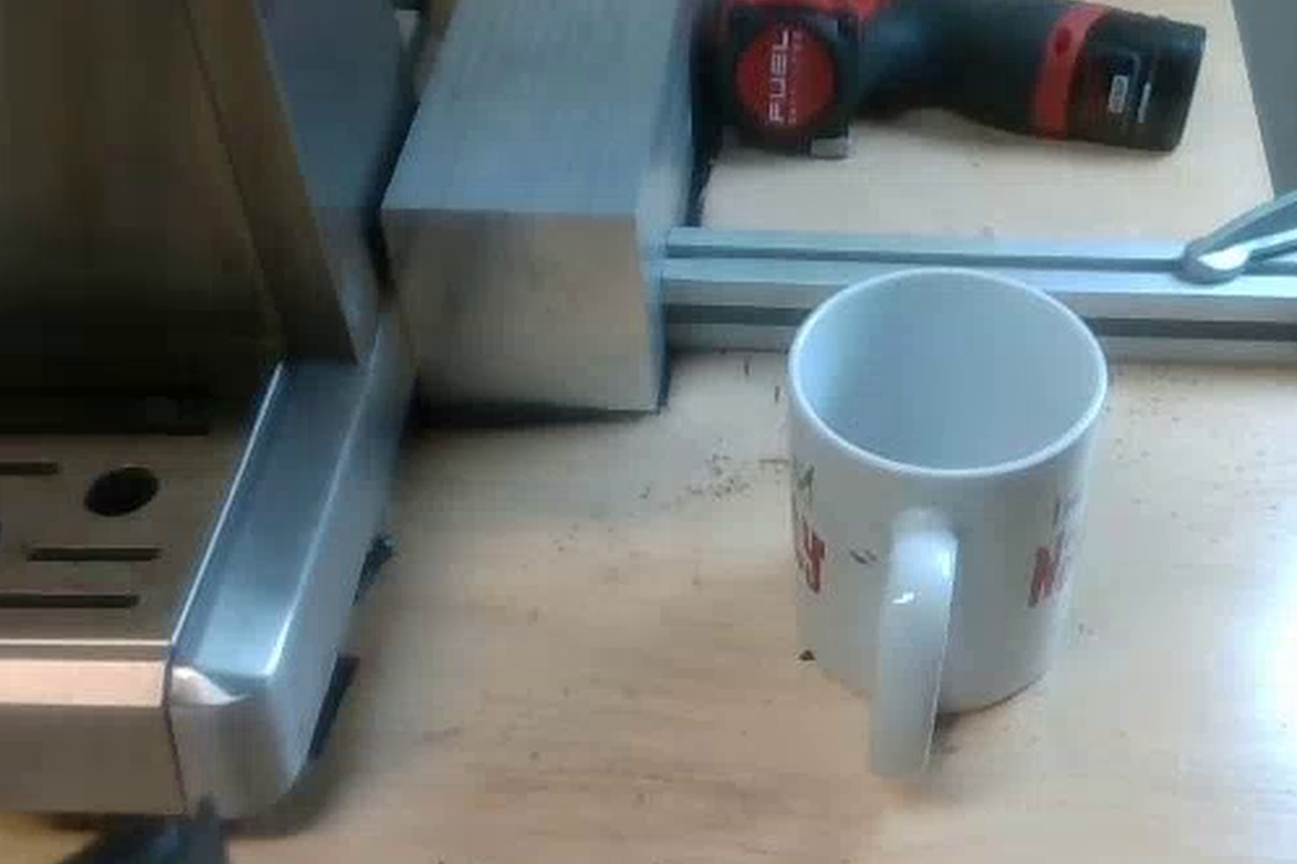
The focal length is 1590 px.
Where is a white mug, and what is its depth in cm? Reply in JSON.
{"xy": [946, 497], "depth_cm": 38.6}
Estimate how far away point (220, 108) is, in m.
0.419
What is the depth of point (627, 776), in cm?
44.0
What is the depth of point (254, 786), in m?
0.408
